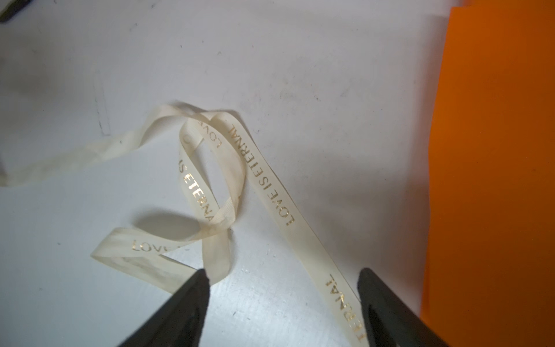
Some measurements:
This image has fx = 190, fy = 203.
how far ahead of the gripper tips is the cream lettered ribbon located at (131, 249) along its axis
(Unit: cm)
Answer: 8.1
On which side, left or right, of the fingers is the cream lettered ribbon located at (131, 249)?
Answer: left
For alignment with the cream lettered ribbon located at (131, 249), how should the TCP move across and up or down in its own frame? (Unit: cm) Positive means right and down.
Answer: (-15.2, 7.0)
